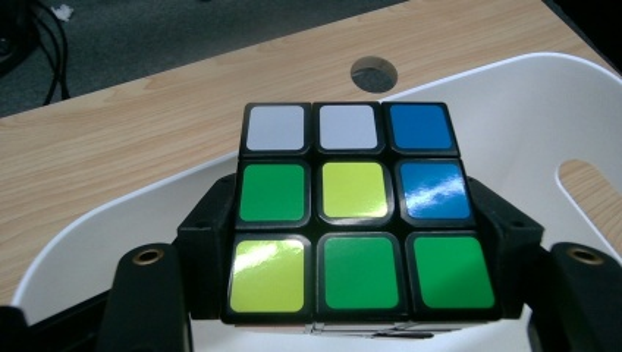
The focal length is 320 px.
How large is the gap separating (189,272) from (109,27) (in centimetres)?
149.5

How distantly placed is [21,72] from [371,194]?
4.960ft

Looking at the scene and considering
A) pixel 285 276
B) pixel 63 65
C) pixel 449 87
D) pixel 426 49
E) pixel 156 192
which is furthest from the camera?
pixel 63 65

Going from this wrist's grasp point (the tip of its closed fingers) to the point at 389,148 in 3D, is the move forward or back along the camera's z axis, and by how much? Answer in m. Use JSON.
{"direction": "back", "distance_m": 0.026}

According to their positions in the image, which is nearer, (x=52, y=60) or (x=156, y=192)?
(x=156, y=192)

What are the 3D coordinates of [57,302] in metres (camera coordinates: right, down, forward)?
(-0.089, 0.044, 0.111)

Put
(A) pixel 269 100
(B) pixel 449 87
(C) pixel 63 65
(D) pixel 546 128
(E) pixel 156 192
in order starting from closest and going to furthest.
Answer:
(E) pixel 156 192, (B) pixel 449 87, (D) pixel 546 128, (A) pixel 269 100, (C) pixel 63 65

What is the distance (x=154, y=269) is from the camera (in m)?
0.06

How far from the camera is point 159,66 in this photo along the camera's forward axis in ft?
3.76

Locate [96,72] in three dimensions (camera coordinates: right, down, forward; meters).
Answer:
(-0.766, -0.370, 1.125)

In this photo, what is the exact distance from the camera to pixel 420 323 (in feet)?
0.22

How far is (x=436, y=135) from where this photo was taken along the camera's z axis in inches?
3.50

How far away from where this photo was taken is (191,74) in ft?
1.06

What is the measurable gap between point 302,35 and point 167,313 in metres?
0.35

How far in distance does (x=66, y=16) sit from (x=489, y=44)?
1516 mm

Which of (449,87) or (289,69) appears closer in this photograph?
(449,87)

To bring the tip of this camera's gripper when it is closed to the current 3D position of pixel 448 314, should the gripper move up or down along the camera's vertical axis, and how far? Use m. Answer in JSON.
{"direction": "down", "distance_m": 0.021}

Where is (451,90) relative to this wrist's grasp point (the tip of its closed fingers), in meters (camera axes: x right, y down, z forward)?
(0.055, -0.047, 0.033)

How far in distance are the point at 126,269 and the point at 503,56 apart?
1.351 feet

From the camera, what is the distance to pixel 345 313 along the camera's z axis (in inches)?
2.61

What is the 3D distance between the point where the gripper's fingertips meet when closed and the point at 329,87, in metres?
0.23

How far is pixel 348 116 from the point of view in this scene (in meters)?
0.09

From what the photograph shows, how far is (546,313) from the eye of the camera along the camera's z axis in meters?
0.06

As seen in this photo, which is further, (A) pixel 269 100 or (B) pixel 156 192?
(A) pixel 269 100

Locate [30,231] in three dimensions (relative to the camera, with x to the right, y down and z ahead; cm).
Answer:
(-22.6, 4.4, 25.4)

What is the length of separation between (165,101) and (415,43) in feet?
0.90

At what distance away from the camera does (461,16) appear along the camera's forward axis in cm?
37.5
